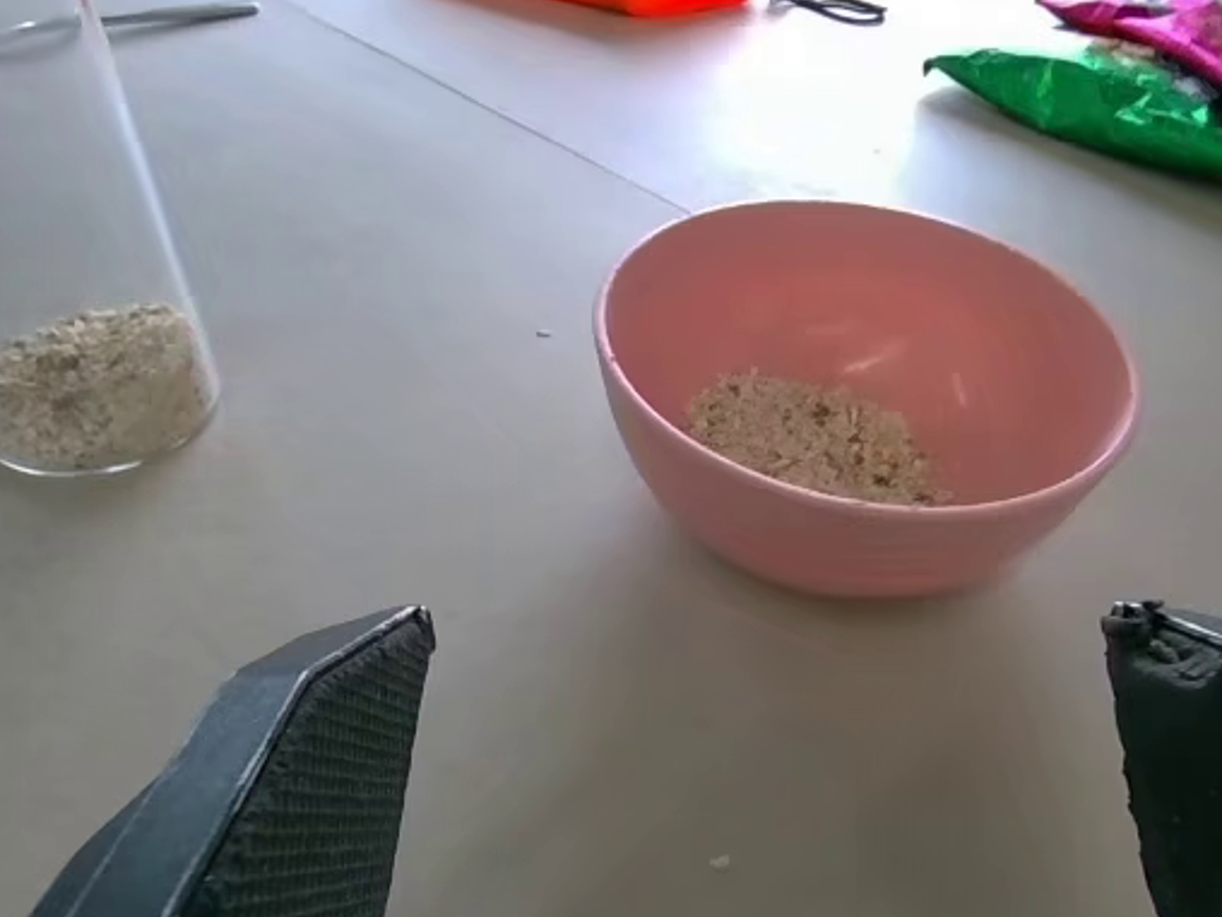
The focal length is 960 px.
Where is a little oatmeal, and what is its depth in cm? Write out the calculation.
Position in the image: (90, 379)
Edges: (72, 319), (110, 471)
Apparent size = √((110 - 72)² + (471 - 319)²) = 157 px
Physical size ≈ 4.1 cm
Distance from the camera = focal length × physical size / apparent size = 960 × 4.1 / 157 = 25.1 cm
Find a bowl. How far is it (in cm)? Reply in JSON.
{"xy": [857, 535], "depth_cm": 19.0}
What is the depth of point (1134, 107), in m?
0.42
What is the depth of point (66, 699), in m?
0.21
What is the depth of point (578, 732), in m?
0.21
